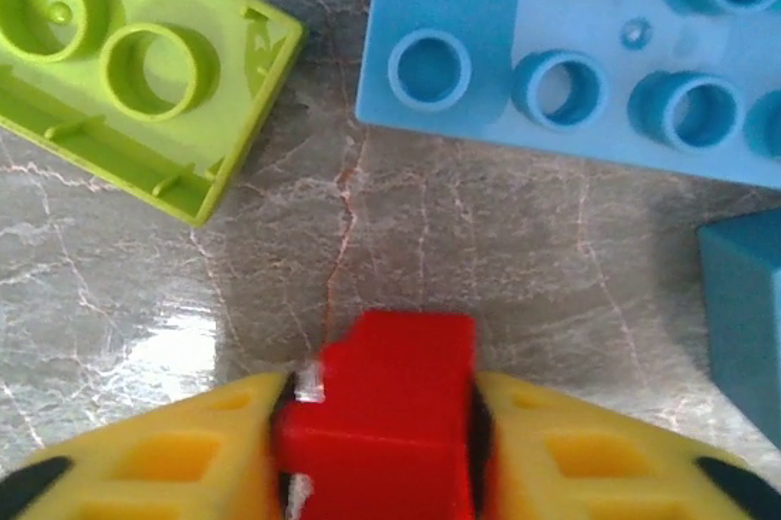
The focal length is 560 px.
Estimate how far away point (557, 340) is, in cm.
9.7
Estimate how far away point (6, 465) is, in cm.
10.5
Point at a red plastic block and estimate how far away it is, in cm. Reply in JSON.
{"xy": [381, 448], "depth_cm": 6.4}
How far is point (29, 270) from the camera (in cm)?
9.5
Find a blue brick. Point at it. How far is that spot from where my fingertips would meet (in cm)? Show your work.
Where the fingertips would meet: pixel (381, 397), depth: about 9.3 cm
Blue brick: pixel (763, 260), depth: about 7.7 cm
Forward = object depth - fingertip depth = 7.7 - 9.3 = -1.6 cm
Right of the fingertips: about 5.3 cm
Down from the fingertips: about -2.5 cm
Total distance = sqrt(forward^2 + right^2 + down^2) = sqrt((-1.6)^2 + 5.3^2 + (-2.5)^2) = 6.1 cm
